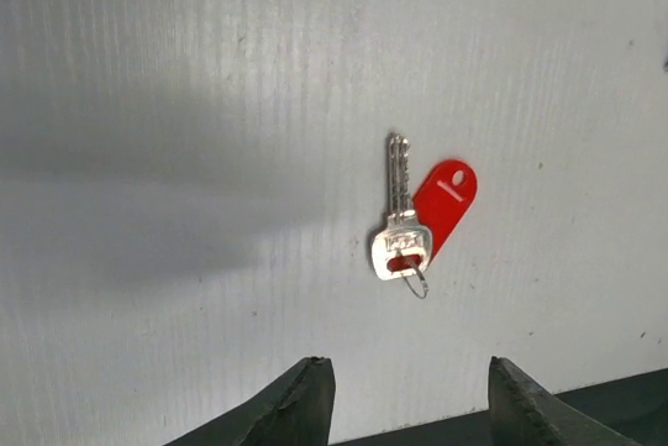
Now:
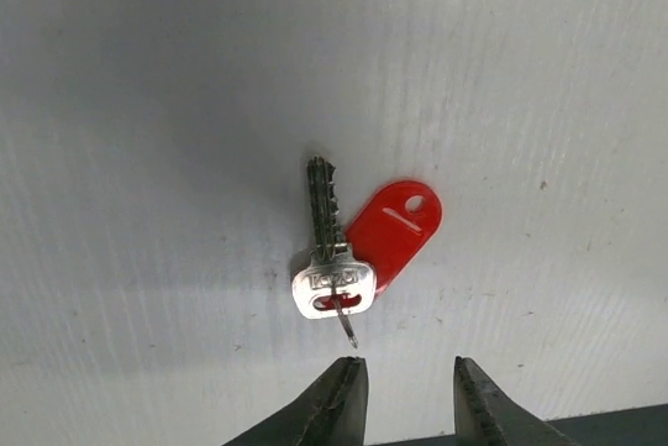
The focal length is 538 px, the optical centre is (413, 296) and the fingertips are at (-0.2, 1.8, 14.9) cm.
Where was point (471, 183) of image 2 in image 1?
[494, 162]
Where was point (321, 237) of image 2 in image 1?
[396, 203]
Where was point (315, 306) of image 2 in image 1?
[388, 267]
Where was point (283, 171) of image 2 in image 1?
[371, 152]
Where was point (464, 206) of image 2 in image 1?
[491, 181]
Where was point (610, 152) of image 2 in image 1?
[581, 140]
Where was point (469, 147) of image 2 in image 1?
[493, 134]
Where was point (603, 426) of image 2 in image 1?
[596, 401]
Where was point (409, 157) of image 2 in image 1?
[455, 140]
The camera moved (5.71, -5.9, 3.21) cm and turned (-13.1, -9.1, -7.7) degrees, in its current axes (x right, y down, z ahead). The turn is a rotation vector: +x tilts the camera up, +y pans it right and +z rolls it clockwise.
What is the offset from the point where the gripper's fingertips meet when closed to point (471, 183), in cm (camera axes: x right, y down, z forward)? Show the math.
Match in image 1: (494, 162)
Lens distortion: small
Corrected for the turn = (494, 162) rotated by (13.1, 9.1, 7.7) degrees = (625, 32)
Disparity in x = 625 − 471 = 154 px
Pixels from centre = 625 − 413 = 212 px
Depth = (focal length × move right − pixels from centre × move ahead) ÷ disparity = (538 × 5.71 − 212 × 3.21) ÷ 154 = (3071.98 − 680.52) ÷ 154 = 2391.46 ÷ 154 = 15.5 cm
Right of the camera = (x − centre x) × depth ÷ focal length = (471 − 413) × 15.5 ÷ 538 = 1.7 cm
Down from the camera = (y − centre y) × depth ÷ focal length = (183 − 296) × 15.5 ÷ 538 = -3.3 cm
Offset = (right, down, depth) − fingertips = (1.7, -3.3, 15.5) − (-0.2, 1.8, 14.9) = (1.9, -5.1, 0.6) cm
Between the fingers? no
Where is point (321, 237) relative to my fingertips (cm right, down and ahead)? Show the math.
Match in image 1: (396, 203)
Lens distortion: small
Corrected for the turn = (396, 203) rotated by (13.1, 9.1, 7.7) degrees = (506, 72)
Disparity in x = 506 − 321 = 185 px
Pixels from centre = 506 − 413 = 93 px
Depth = (focal length × move right − pixels from centre × move ahead) ÷ disparity = (538 × 5.71 − 93 × 3.21) ÷ 185 = (3071.98 − 298.53) ÷ 185 = 2773.45 ÷ 185 = 15.0 cm
Right of the camera = (x − centre x) × depth ÷ focal length = (321 − 413) × 15.0 ÷ 538 = -2.6 cm
Down from the camera = (y − centre y) × depth ÷ focal length = (237 − 296) × 15.0 ÷ 538 = -1.6 cm
Offset = (right, down, depth) − fingertips = (-2.6, -1.6, 15.0) − (-0.2, 1.8, 14.9) = (-2.4, -3.4, 0.1) cm
Between the fingers? no
